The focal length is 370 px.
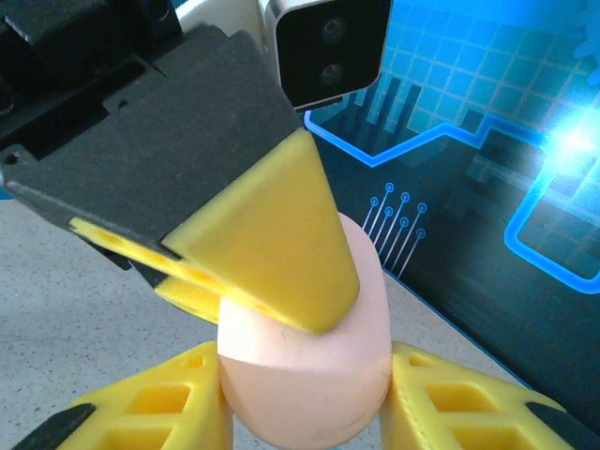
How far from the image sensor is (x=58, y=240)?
0.507 m

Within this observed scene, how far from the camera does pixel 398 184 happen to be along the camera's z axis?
25.25 inches

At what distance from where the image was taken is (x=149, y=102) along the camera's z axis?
6.8 cm

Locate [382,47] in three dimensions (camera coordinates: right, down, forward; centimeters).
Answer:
(3.0, -6.7, 13.4)

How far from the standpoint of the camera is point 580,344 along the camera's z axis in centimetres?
46.0

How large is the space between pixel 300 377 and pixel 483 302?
1.814 ft

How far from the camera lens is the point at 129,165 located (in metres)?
0.065

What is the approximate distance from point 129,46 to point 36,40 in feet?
0.066

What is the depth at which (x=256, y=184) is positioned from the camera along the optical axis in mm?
66

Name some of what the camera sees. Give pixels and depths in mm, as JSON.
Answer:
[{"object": "rounded case", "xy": [309, 395], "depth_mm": 76}]

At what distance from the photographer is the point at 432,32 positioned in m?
0.557

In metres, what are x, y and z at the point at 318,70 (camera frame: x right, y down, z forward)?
(0.006, -0.058, 0.134)

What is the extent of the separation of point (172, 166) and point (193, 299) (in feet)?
0.226

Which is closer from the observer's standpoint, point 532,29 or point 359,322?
point 359,322

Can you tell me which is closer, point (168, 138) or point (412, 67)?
point (168, 138)

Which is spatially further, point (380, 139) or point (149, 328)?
point (380, 139)

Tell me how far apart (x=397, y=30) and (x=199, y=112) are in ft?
2.109

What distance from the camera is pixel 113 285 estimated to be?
18.20 inches
